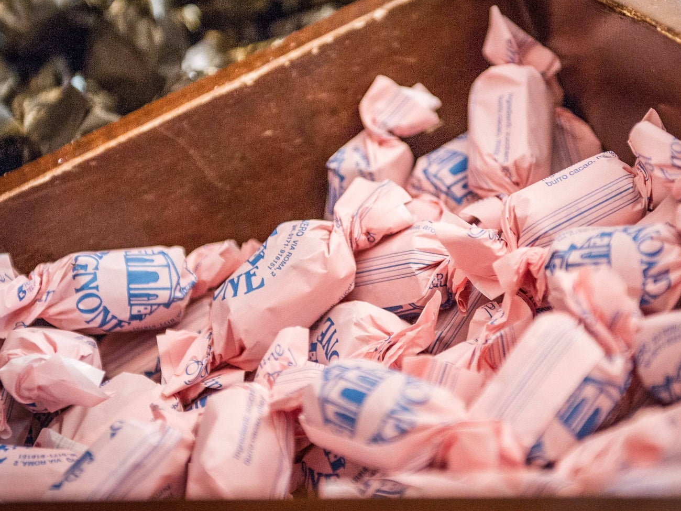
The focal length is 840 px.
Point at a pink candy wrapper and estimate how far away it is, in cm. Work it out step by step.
Location: (449, 484)
Edge pixels: (320, 488), (565, 482)
Span in pixels = √((565 − 320)² + (488 − 482)²) = 245 px
Real span ≈ 5.0 cm
Distance = focal length × real span / span in pixels = 840 × 5.0 / 245 = 17.1 cm
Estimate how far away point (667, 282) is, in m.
0.213
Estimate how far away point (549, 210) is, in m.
0.247
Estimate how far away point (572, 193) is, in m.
0.249
